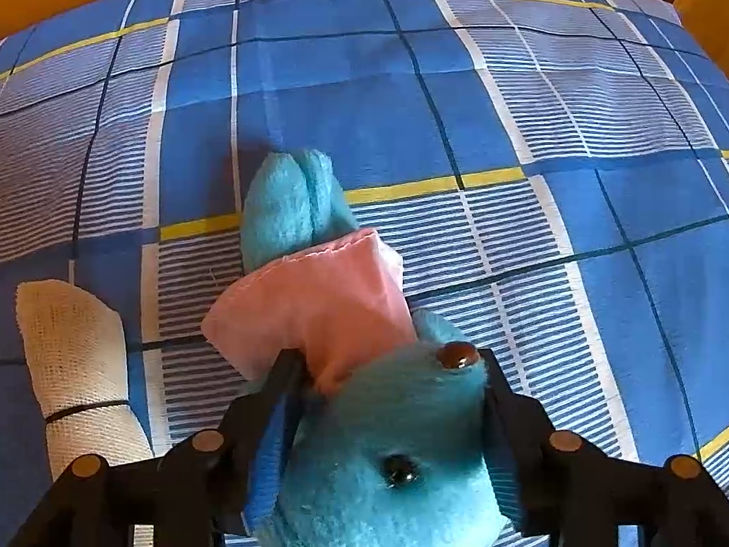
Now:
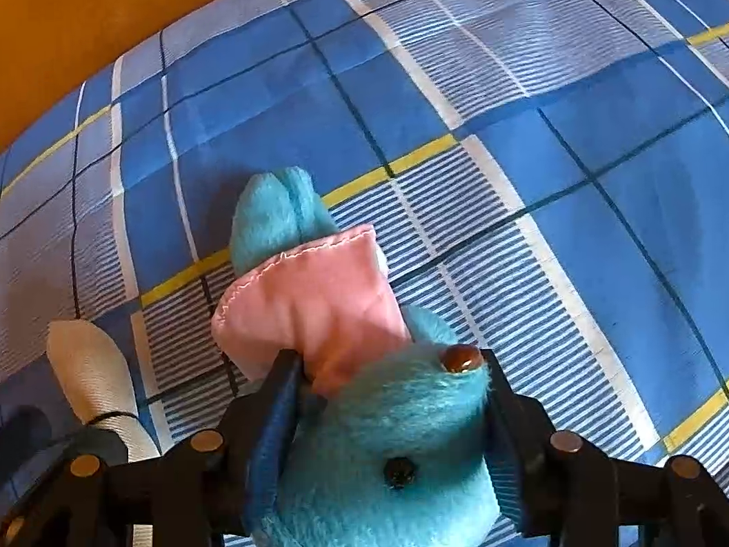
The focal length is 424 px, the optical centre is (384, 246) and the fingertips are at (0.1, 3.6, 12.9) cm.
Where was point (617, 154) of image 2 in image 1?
[652, 232]
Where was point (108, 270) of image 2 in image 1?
[127, 188]
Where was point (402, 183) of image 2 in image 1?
[470, 198]
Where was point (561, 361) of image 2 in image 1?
[579, 399]
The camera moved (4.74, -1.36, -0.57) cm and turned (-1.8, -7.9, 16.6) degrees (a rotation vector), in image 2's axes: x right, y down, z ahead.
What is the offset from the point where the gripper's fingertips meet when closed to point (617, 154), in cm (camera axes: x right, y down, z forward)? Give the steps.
Same point in image 1: (652, 232)
Lens distortion: too large to triangulate
Depth ≈ 17.6 cm
Right of the camera ≈ 11.0 cm
Down from the camera ≈ -4.3 cm
From the fingertips = (right, down, depth) - fingertips = (11.0, -4.3, 17.6) - (0.1, 3.6, 12.9) = (10.9, -7.9, 4.7) cm
Would the fingertips close on that exact spot? no
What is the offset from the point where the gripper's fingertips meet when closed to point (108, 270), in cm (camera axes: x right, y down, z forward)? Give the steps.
Same point in image 1: (127, 188)
Lens distortion: too large to triangulate
Depth ≈ 19.1 cm
Right of the camera ≈ -14.7 cm
Down from the camera ≈ 1.3 cm
From the fingertips = (right, down, depth) - fingertips = (-14.7, 1.3, 19.1) - (0.1, 3.6, 12.9) = (-14.8, -2.3, 6.2) cm
Would the fingertips close on that exact spot? no
